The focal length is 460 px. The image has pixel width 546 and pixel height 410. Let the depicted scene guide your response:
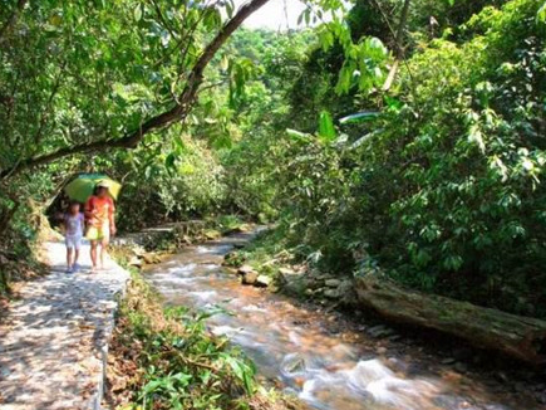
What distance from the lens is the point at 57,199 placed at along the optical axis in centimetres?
1371

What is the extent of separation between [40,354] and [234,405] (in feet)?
5.87

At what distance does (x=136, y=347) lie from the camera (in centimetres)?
488

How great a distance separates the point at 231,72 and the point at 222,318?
6330 millimetres

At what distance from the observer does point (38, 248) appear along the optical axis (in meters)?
8.47

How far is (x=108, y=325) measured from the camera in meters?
5.08

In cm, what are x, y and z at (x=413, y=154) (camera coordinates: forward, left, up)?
(830, -260, 94)

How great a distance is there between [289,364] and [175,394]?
274 cm

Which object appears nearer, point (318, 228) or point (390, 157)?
point (390, 157)

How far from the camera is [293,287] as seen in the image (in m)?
9.71

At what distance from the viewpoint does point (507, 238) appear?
6.02m

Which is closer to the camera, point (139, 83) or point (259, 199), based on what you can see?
point (139, 83)

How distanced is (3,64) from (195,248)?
12001 millimetres

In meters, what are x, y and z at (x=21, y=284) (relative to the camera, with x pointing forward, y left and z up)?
(6.56, 3.49, -1.11)

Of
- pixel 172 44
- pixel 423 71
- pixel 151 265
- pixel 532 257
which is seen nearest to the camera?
pixel 172 44

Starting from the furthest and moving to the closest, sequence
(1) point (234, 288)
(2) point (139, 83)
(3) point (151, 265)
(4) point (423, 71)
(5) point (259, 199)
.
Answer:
(5) point (259, 199) > (3) point (151, 265) > (1) point (234, 288) > (4) point (423, 71) > (2) point (139, 83)

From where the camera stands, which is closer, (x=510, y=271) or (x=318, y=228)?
(x=510, y=271)

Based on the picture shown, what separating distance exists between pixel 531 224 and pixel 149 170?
550 cm

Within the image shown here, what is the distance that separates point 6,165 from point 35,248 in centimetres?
380

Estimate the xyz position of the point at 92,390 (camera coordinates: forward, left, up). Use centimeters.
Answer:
(357, 137, -140)

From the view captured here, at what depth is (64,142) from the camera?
6540 millimetres

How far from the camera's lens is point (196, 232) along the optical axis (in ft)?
58.4

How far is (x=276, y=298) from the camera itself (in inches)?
375
